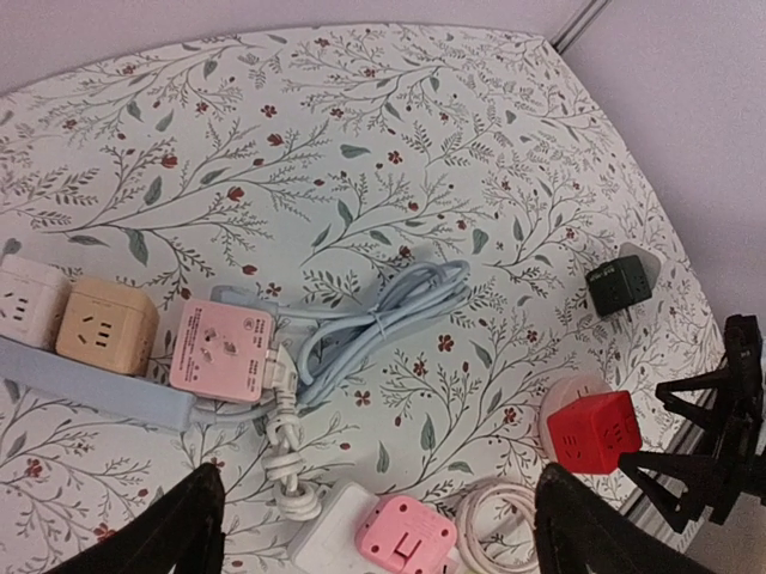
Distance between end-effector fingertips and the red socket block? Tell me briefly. 11 inches.
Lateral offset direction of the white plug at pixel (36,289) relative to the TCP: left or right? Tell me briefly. My answer: left.
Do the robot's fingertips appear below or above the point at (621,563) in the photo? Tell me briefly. The robot's fingertips appear above the point at (621,563) in the photo.
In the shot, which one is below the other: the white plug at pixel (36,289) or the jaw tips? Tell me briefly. The jaw tips appear below the white plug at pixel (36,289) in the shot.
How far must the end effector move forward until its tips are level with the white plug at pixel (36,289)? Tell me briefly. Around 5 inches forward.
